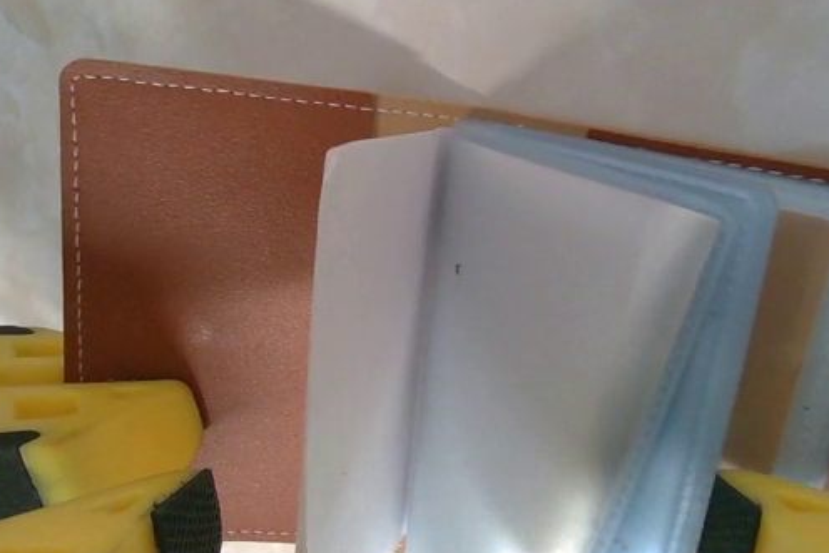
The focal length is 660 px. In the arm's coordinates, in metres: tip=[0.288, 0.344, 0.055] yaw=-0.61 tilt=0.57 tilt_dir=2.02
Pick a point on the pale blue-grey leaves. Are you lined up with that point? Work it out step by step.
Pale blue-grey leaves: at (727, 306)
Spot straight below the gripper: (498, 463)
Error right in the picture ≈ 0.033 m
Error up in the picture ≈ 0.030 m
Picture right, in the arm's axes = (cos(yaw), sin(yaw)) = (cos(-0.61), sin(-0.61)) = (0.820, -0.573)
Picture up, in the arm's axes = (-sin(yaw), cos(yaw)) = (0.573, 0.820)
Move = error right · picture right + error up · picture up = 0.033 · (0.820, -0.573) + 0.030 · (0.573, 0.820) = (0.044, 0.006) m
New position = tip + move = (0.288, 0.344) + (0.044, 0.006) = (0.332, 0.350) m
Distance to move = √(0.044² + 0.006²) = 0.044 m
Lined up (within 0.02 m)? 0.044 ≥ 0.02, so no
